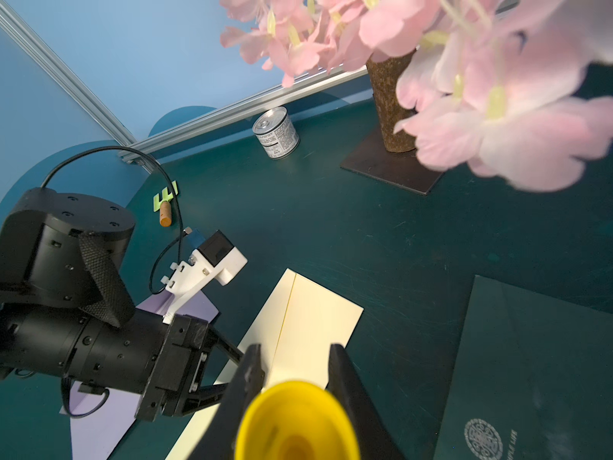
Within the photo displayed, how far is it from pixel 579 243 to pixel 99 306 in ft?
1.301

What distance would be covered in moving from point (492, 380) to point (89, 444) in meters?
0.435

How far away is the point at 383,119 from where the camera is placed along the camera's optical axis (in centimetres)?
35.4

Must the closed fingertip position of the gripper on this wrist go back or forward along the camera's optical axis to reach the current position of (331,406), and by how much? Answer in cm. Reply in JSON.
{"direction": "back", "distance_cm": 3.2}

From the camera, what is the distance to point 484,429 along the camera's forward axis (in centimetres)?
19.6

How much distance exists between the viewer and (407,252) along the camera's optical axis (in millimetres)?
296

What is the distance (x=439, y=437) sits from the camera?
0.664 ft

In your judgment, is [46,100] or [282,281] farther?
[46,100]

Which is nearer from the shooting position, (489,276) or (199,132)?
(489,276)

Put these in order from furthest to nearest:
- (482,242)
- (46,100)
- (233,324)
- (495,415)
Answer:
(46,100) → (233,324) → (482,242) → (495,415)

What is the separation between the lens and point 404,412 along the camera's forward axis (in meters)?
0.218

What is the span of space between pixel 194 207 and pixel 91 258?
1.311 ft

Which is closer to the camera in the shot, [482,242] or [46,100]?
[482,242]

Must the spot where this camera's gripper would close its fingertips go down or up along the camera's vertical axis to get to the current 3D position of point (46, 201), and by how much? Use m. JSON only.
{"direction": "up", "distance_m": 0.063}

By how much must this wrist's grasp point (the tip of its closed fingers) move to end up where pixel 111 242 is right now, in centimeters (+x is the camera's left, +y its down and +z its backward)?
(13.7, -3.7, -7.6)

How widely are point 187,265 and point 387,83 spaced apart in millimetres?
299

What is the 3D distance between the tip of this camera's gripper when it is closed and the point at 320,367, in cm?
18.0

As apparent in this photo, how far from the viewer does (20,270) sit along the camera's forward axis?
15.6cm

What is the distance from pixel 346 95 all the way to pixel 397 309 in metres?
0.425

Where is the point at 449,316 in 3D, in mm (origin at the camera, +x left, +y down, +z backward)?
(-127, 71, -245)

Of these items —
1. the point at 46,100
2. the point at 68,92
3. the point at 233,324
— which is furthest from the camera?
the point at 68,92

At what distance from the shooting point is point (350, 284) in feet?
0.981

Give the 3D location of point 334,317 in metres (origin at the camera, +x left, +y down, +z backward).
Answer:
(-0.029, 0.086, -0.283)

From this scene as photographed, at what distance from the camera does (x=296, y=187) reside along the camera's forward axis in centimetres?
44.5

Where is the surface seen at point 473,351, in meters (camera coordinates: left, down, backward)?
(-0.132, 0.090, -0.222)

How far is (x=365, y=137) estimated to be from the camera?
44.6 centimetres

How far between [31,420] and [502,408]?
23.23 inches
